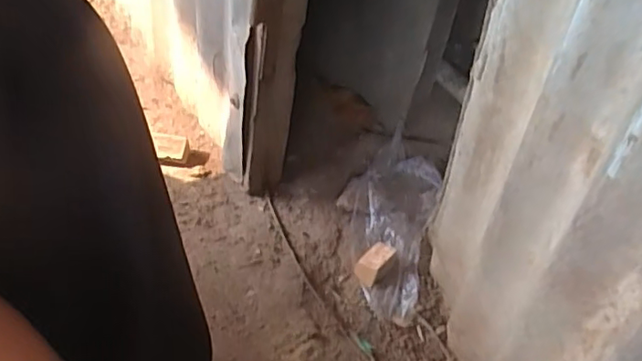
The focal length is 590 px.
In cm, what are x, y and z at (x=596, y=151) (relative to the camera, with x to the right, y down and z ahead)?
(18.2, -1.9, 39.7)

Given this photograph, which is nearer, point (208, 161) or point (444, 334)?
point (444, 334)

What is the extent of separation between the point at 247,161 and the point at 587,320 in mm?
416

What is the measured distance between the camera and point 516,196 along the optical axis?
1.550 feet

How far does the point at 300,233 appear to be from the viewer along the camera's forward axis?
0.72 metres

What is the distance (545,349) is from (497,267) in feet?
0.26

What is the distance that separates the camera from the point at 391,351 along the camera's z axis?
655 millimetres

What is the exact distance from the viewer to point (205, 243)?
0.69 m

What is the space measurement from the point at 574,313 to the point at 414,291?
0.27 metres

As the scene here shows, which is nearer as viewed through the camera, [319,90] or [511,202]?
[511,202]

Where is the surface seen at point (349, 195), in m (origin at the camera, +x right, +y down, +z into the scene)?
(0.036, 0.019, 0.755)

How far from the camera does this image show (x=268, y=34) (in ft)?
1.82

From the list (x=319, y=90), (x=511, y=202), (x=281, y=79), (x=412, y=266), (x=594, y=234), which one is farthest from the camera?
(x=319, y=90)

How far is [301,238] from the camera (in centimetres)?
71.6

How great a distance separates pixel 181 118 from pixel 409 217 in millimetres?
339

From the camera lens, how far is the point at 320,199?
765mm

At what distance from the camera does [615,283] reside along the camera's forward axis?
0.40 m

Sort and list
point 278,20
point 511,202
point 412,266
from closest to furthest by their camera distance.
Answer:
point 511,202 < point 278,20 < point 412,266

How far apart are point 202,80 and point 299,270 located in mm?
290

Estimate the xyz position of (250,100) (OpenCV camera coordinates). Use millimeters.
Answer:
(-76, -87, 636)

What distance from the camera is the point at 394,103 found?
2.459ft

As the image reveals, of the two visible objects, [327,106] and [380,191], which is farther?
[327,106]

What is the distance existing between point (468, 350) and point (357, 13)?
1.313ft
